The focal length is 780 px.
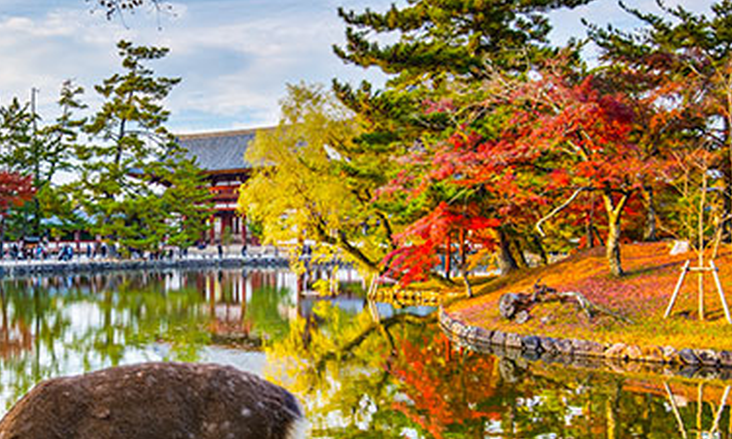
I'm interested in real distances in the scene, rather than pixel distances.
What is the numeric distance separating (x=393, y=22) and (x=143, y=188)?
24.6m

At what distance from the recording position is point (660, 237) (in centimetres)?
3243

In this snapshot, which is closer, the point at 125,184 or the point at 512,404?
the point at 512,404

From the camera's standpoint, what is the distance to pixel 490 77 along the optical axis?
77.8 feet

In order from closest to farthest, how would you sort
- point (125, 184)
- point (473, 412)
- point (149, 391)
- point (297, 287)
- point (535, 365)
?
point (149, 391) → point (473, 412) → point (535, 365) → point (297, 287) → point (125, 184)

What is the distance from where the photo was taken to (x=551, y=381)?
14.3 meters

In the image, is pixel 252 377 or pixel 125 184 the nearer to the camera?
pixel 252 377

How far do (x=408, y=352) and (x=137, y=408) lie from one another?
1410 cm

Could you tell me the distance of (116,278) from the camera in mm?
40738

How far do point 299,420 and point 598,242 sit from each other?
2801 centimetres

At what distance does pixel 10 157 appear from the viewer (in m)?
40.9

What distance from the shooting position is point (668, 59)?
23.3 m

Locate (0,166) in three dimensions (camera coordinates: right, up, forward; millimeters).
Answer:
(-21314, 3164, 42919)

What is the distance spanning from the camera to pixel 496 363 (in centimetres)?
1600

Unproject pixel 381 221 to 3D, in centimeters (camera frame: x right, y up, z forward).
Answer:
(40, -10, 2833)

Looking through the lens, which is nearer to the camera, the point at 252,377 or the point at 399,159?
the point at 252,377

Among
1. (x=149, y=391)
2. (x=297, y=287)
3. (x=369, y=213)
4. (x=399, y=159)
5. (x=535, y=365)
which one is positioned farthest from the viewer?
(x=297, y=287)

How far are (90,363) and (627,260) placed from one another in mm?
15267

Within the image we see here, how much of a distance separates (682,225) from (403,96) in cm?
1008

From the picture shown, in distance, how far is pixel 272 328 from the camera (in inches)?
828

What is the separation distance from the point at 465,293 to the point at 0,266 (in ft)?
84.7

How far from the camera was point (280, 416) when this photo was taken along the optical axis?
3553 millimetres

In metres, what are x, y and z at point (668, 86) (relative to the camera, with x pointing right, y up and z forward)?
(7.44, 3.32, 22.15)
